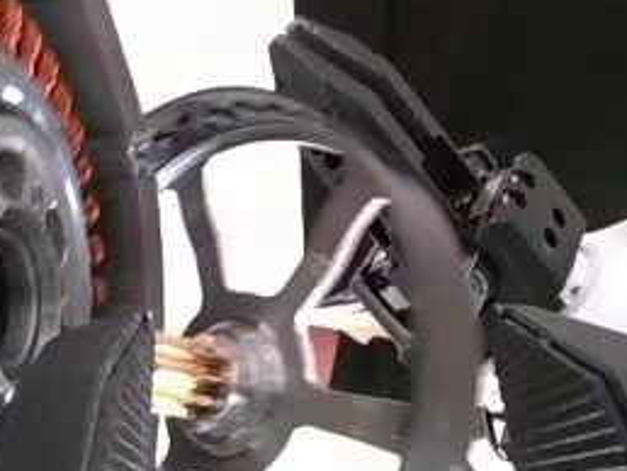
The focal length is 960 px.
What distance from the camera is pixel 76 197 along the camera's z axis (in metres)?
0.128

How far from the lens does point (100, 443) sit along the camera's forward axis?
0.082 metres

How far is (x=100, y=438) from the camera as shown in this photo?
83 mm

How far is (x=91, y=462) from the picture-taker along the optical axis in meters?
0.077

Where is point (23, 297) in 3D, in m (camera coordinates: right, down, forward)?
(-0.035, 0.007, 0.111)

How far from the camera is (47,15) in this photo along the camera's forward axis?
125 mm

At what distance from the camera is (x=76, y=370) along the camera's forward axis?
0.092 metres

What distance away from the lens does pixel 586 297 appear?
0.851 ft

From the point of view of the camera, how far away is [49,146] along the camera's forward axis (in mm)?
117

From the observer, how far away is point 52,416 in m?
0.083
